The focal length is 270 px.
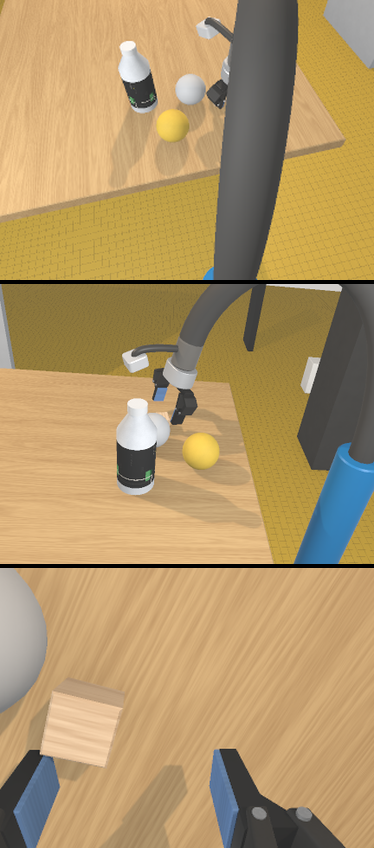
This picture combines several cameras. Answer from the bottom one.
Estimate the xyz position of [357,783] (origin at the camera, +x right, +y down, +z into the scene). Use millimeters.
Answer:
(107, 47, 184)

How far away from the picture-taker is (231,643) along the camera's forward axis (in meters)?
0.139

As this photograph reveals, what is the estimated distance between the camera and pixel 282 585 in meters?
0.135

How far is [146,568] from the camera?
0.394ft

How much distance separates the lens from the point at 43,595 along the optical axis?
0.376ft

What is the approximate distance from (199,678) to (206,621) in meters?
0.029

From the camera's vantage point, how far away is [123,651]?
0.130 m

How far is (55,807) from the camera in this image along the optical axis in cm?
15.0

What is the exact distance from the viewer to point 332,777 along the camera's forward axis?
0.179m

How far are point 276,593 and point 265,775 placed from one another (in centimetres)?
10.3

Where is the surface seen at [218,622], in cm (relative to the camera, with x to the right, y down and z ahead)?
(1.5, -4.3, 13.5)

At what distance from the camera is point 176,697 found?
0.143m

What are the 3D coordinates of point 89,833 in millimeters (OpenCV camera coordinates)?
(-59, 77, 160)

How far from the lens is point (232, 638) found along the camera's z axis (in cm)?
13.9
